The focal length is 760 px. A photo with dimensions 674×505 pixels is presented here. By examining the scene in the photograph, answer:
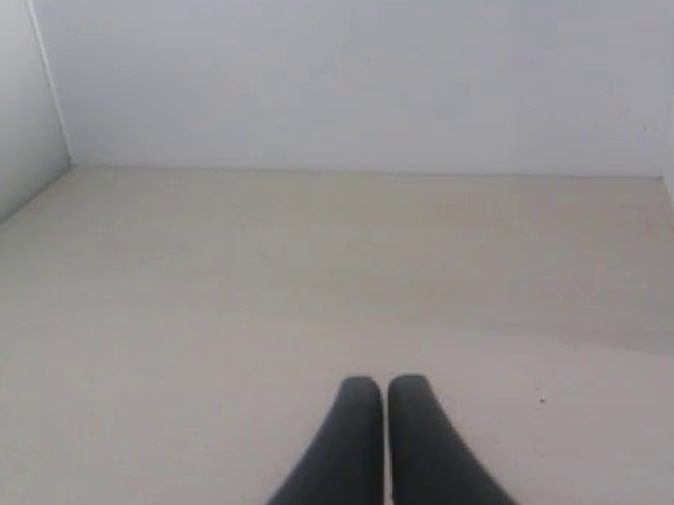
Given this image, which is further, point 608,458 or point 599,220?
point 599,220

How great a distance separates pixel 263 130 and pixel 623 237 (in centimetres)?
33.5

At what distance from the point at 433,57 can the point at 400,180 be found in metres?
0.113

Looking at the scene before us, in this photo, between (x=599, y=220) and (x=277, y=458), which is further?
(x=599, y=220)

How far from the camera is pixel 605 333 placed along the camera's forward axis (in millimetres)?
464

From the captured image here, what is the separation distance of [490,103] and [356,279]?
0.223 metres

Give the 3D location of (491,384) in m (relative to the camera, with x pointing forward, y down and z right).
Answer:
(0.431, 0.075, 0.088)

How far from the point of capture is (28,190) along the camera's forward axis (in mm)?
714

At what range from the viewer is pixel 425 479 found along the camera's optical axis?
86 millimetres

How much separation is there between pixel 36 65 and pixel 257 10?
21.8 cm

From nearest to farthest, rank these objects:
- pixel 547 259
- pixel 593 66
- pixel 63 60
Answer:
pixel 547 259, pixel 593 66, pixel 63 60

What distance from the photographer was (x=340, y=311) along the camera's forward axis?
50.5 centimetres

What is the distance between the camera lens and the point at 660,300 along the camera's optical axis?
1.607 ft

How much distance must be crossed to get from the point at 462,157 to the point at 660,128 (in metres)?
0.171

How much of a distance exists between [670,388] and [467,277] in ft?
0.520

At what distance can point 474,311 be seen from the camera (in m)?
0.494

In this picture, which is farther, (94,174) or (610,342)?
(94,174)

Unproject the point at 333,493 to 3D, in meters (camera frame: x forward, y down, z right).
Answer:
(0.084, 0.026, 0.000)

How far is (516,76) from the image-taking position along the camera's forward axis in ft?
2.090

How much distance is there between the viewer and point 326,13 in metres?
0.638

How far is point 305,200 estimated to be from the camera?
65.7 cm

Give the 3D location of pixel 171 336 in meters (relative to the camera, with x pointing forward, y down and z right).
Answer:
(0.494, 0.053, -0.105)

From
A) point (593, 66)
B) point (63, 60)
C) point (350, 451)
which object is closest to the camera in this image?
point (350, 451)
